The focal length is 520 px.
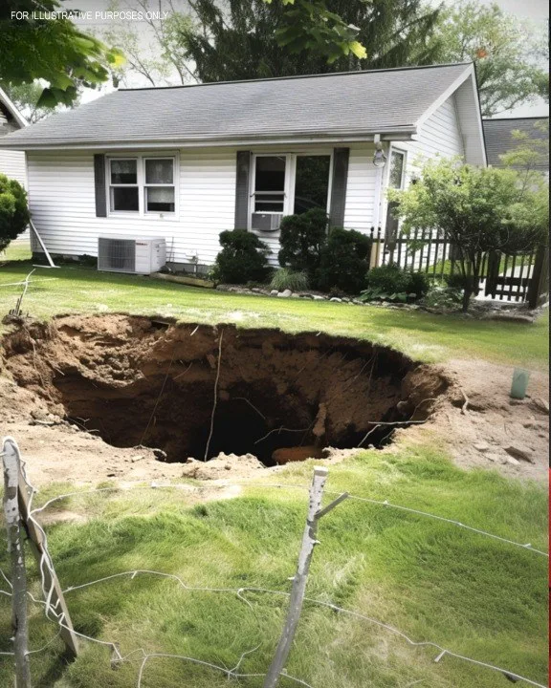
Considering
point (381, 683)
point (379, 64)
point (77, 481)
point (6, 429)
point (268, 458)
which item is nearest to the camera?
point (381, 683)

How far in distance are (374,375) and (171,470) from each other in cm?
215

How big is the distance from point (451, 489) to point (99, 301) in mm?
4282

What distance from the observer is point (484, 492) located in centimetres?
243

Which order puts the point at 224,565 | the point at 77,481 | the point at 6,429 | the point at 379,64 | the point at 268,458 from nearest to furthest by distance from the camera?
the point at 224,565 < the point at 77,481 < the point at 6,429 < the point at 379,64 < the point at 268,458

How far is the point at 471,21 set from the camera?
3.15m

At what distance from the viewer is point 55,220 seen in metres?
9.60

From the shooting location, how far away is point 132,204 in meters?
9.34

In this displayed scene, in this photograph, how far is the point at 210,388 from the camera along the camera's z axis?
16.6 ft

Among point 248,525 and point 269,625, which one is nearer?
point 269,625

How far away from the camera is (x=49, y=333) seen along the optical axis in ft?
15.0

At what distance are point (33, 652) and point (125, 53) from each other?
114 inches

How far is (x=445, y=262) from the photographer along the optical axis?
22.1 ft

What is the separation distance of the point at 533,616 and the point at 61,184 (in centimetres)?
1026

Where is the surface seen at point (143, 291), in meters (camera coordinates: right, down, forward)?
(-1.61, -0.63, 6.34)

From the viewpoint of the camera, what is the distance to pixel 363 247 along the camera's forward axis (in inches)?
275

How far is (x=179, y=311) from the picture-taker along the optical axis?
202 inches

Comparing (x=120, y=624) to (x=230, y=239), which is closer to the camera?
(x=120, y=624)

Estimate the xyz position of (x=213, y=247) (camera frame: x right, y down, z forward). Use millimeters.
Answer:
(-942, -1468, 7973)

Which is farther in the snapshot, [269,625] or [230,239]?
[230,239]

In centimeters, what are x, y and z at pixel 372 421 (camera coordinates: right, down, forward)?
(75, 60, 405)

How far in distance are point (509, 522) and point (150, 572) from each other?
148cm

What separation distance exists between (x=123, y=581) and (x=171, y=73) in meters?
3.01
